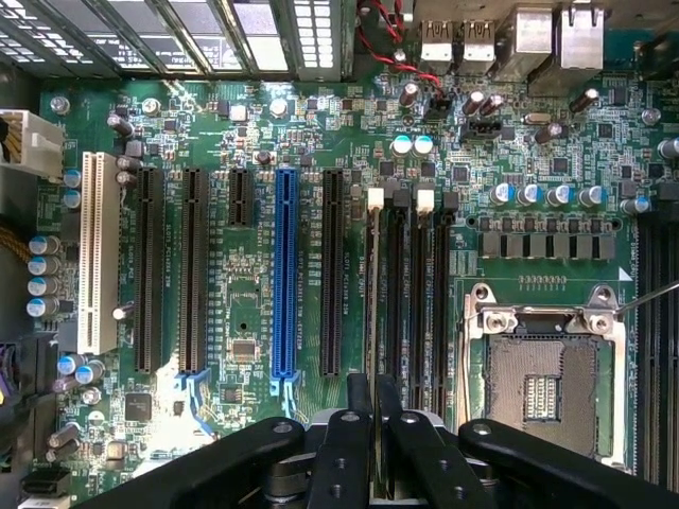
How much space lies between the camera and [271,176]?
189 mm

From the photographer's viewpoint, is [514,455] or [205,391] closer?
[514,455]

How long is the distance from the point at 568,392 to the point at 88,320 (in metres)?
0.212

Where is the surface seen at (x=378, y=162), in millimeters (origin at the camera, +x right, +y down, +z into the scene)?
(18, -44, 190)

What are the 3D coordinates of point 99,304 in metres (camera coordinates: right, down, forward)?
(-0.101, 0.019, 0.174)

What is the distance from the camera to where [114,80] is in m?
0.190

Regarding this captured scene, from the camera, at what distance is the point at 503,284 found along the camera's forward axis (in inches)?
7.41

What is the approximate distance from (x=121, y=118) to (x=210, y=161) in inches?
1.79

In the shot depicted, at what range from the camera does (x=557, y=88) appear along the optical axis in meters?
0.182

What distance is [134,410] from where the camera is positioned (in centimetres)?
18.8

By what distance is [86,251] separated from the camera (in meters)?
0.174

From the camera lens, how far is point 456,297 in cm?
18.8

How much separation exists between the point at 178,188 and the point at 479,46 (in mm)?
145

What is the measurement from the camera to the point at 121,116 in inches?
7.47

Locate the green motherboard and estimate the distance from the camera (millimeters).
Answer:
(245, 319), 189 millimeters

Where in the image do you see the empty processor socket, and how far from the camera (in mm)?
[541, 387], 186 mm

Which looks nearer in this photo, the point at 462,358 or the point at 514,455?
the point at 514,455

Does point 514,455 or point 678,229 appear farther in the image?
point 678,229

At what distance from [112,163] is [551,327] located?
0.677 feet

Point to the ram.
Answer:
(378, 448)
